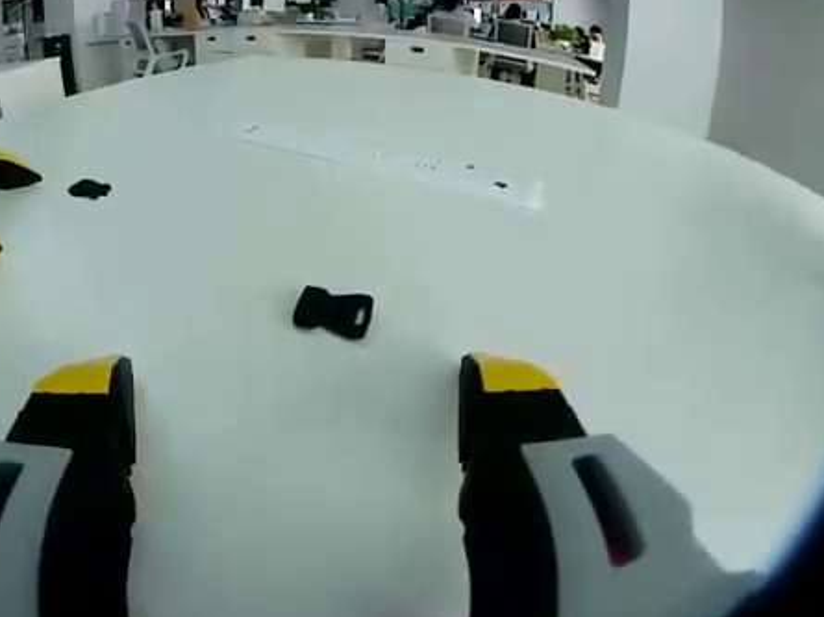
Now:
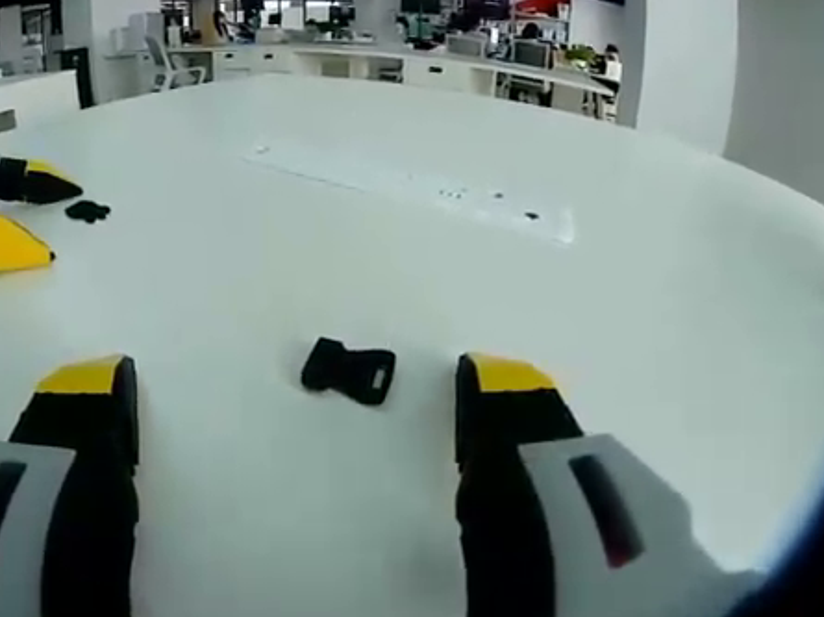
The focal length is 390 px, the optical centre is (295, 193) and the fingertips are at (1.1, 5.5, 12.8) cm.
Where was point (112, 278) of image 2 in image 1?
[103, 259]
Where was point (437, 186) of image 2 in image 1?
[414, 158]
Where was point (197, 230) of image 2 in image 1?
[182, 209]
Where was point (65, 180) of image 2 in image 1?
[26, 168]
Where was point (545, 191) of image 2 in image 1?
[522, 166]
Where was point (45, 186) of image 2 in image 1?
[7, 173]
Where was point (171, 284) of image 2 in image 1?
[158, 261]
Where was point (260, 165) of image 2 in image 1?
[248, 143]
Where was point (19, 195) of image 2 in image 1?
out of view
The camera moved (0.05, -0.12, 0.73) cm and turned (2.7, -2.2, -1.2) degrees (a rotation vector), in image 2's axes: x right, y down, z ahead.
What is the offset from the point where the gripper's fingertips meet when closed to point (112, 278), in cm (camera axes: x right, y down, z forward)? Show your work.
In image 1: (103, 259)
Lens distortion: too large to triangulate
Depth ≈ 16.9 cm
Right of the camera ≈ -8.8 cm
Down from the camera ≈ 4.1 cm
From the fingertips = (right, down, depth) − fingertips = (-8.8, 4.1, 16.9) − (1.1, 5.5, 12.8) = (-9.9, -1.4, 4.1) cm
Between the fingers? no
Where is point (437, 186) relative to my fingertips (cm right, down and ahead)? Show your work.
In image 1: (414, 158)
Lens distortion: small
Corrected for the turn = (414, 158) rotated by (-2.7, 2.2, 1.2) degrees = (431, 179)
Shift in y = 179 − 186 = -7 px, too small to triangulate
Depth ≈ 26.9 cm
Right of the camera ≈ 10.3 cm
Down from the camera ≈ -0.6 cm
From the fingertips = (right, down, depth) − fingertips = (10.3, -0.6, 26.9) − (1.1, 5.5, 12.8) = (9.2, -6.1, 14.1) cm
Between the fingers? no
